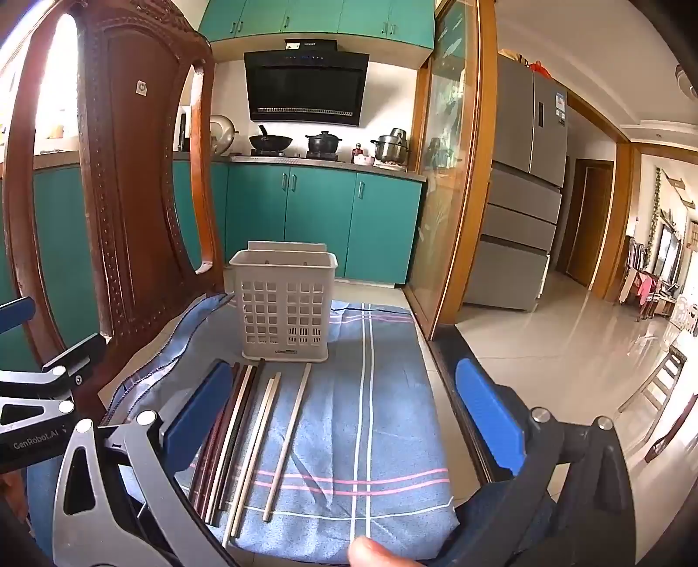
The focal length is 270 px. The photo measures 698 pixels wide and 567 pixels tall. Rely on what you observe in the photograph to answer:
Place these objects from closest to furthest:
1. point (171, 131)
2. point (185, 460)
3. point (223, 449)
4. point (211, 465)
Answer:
point (185, 460)
point (211, 465)
point (223, 449)
point (171, 131)

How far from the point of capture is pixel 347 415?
1.018 feet

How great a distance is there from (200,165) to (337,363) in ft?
1.416

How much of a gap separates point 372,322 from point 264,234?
1.413 metres

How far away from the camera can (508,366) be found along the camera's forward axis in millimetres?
1163

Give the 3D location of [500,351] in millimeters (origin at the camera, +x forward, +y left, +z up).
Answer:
(1288, -865, -377)

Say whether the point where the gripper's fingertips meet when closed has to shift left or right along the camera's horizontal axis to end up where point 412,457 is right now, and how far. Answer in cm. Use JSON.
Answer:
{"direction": "right", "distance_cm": 7.2}

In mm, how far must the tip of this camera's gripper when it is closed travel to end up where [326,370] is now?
281

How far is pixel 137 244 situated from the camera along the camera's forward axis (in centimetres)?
28.3

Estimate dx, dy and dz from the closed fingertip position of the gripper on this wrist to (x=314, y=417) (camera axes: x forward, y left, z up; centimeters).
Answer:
(17.4, 3.9, -12.9)

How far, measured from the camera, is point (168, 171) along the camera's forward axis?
0.327m

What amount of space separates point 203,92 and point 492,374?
1.469 metres

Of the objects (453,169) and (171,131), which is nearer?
(171,131)

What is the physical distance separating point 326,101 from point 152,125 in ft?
6.099

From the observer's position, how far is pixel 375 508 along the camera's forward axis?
0.620 feet

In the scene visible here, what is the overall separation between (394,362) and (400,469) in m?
0.191

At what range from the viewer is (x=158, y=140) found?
29.3cm

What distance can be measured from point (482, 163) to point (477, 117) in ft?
0.769

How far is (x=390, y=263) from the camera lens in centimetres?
181.6

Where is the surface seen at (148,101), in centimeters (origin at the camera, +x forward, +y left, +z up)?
(24.5, 29.1, 26.9)

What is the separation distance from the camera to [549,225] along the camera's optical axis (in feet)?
4.982

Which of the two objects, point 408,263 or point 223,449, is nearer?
point 223,449

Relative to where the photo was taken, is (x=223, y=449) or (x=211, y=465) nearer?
(x=211, y=465)

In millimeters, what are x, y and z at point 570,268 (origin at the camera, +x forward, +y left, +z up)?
(3174, -3608, 245)

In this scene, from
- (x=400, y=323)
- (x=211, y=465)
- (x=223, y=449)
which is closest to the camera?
(x=211, y=465)

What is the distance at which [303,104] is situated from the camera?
5.711ft

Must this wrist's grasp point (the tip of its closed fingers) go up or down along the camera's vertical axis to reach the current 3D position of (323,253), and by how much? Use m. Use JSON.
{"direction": "up", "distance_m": 0.084}
